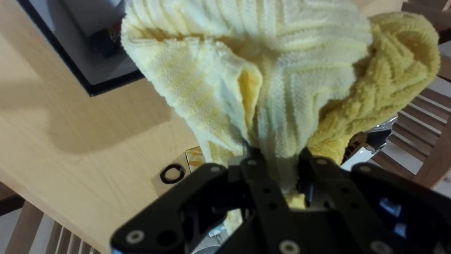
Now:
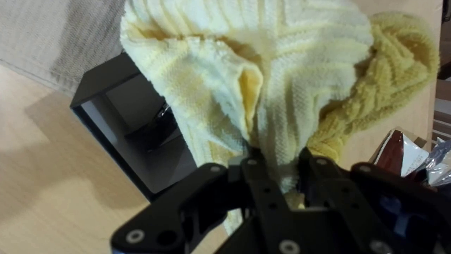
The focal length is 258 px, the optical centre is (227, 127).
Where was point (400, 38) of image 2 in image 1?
moved
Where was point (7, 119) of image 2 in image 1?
out of view
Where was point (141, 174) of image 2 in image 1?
[78, 61]
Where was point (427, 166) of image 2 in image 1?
hidden
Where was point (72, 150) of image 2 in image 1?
[13, 34]
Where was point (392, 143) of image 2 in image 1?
hidden
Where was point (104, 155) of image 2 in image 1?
[50, 47]
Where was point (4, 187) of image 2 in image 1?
out of view
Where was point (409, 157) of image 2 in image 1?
hidden
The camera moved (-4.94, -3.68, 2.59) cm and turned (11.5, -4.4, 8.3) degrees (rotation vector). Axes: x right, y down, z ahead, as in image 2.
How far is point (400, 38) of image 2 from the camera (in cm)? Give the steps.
Match in image 1: it moved, so can't triangulate
Depth ~ 13.3 cm
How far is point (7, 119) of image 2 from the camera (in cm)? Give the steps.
Match in image 1: out of view, so can't triangulate
Depth ~ 27.3 cm
